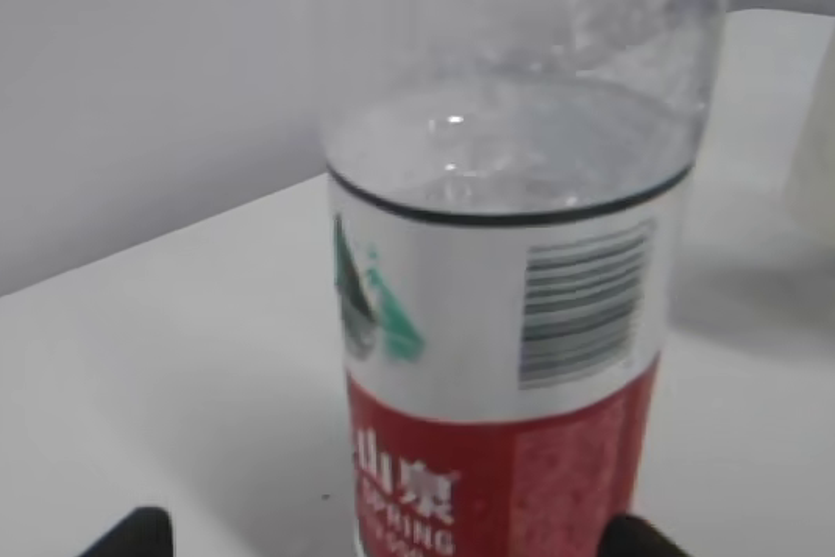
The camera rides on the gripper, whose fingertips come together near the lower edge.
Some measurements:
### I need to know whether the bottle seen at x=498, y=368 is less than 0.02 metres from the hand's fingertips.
No

